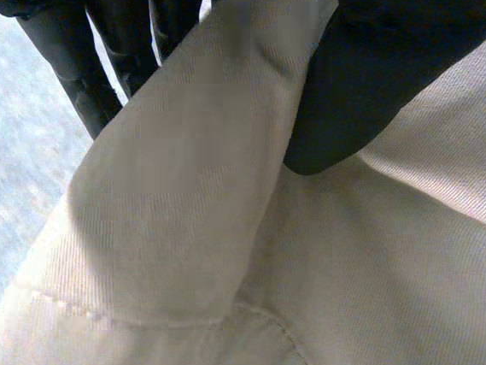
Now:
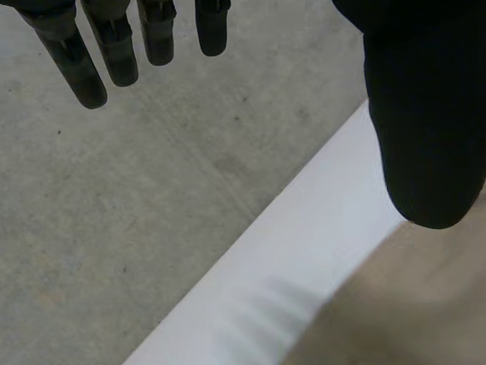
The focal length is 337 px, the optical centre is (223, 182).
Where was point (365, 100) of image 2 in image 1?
hidden
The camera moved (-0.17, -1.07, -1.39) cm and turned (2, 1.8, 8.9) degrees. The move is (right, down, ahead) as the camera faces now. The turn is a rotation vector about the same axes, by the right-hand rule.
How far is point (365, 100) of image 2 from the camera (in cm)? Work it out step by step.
In image 1: hidden, so can't triangulate
Estimated depth: about 69.5 cm
